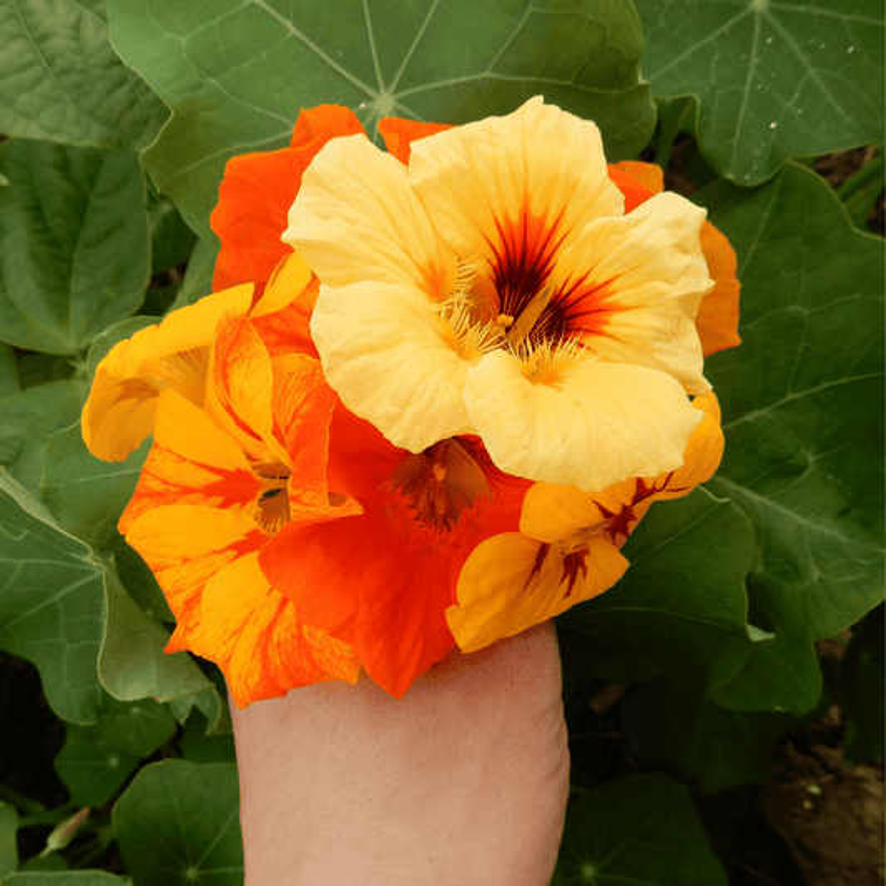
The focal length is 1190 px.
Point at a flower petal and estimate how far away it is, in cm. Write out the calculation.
Location: (579, 421)
Opposite edges: (467, 409), (692, 431)
Size in the image = √((692 - 467)² + (431 - 409)²) = 226 px
True size ≈ 2.9 cm
Depth = focal length · true size / size in the image = 1190 · 2.9 / 226 = 15.3 cm
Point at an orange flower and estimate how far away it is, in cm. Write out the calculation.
Location: (240, 512)
Opposite edges: (233, 316), (243, 705)
Size in the image = √((243 - 233)² + (705 - 316)²) = 389 px
True size ≈ 5.7 cm
Depth = focal length · true size / size in the image = 1190 · 5.7 / 389 = 17.4 cm
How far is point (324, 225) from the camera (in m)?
0.16
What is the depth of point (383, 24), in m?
0.24
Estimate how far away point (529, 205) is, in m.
0.17
